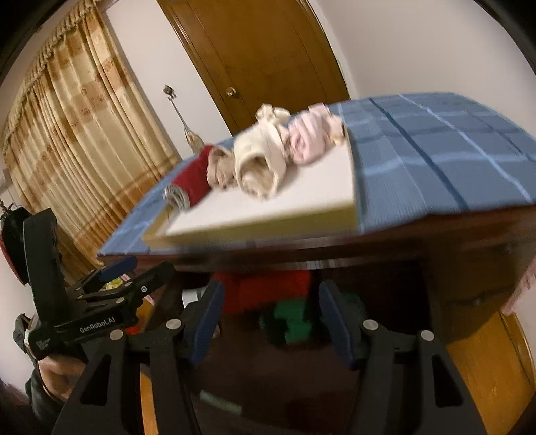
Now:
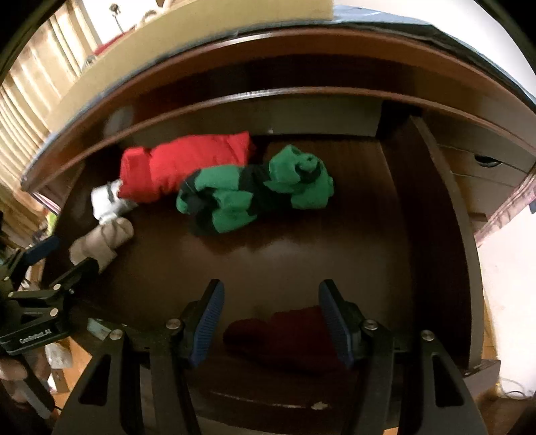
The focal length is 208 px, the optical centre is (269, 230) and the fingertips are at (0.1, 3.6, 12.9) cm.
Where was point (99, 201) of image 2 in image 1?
[187, 299]
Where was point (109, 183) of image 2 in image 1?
[198, 291]
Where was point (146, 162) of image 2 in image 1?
[234, 288]
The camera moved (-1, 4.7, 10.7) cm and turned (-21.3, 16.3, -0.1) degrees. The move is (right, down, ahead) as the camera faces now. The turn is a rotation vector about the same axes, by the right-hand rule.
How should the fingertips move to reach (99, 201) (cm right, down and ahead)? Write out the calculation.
Same point in image 1: (187, 299)
Lens distortion: too large to triangulate
Depth by eye ≈ 19.8 cm
Right of the camera ≈ -21.8 cm
Down from the camera ≈ -3.7 cm
From the fingertips = (right, down, depth) - fingertips = (-21.8, -3.7, 19.8) - (0.1, 3.6, 12.9) = (-21.9, -7.3, 6.9) cm
Is that point where the fingertips would close? no
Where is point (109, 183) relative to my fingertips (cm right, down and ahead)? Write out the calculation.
Same point in image 1: (198, 291)
Lens distortion: too large to triangulate
Depth by eye ≈ 21.1 cm
Right of the camera ≈ -21.3 cm
Down from the camera ≈ -6.3 cm
From the fingertips = (right, down, depth) - fingertips = (-21.3, -6.3, 21.1) - (0.1, 3.6, 12.9) = (-21.4, -9.9, 8.2) cm
Is that point where the fingertips would close? no
